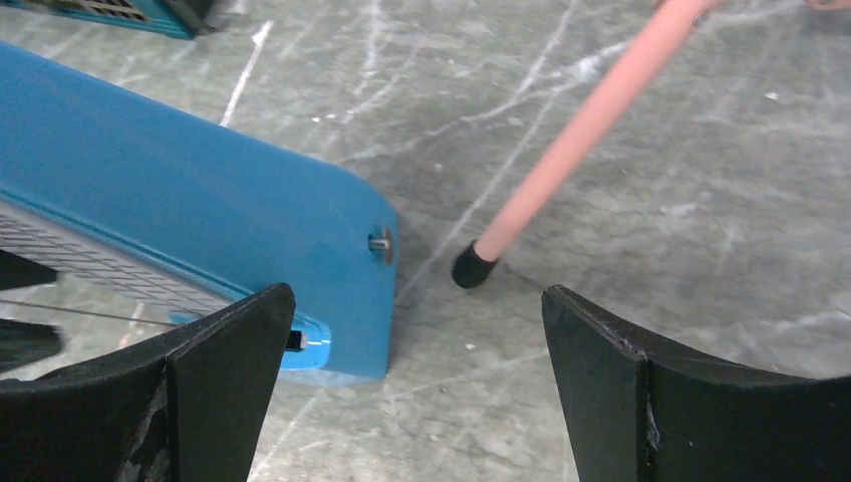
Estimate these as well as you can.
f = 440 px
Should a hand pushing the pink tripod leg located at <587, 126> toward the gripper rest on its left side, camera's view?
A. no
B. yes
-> A
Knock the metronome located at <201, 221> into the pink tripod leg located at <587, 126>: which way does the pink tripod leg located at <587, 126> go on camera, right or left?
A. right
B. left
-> A
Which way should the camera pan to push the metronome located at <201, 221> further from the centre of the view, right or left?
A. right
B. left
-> A
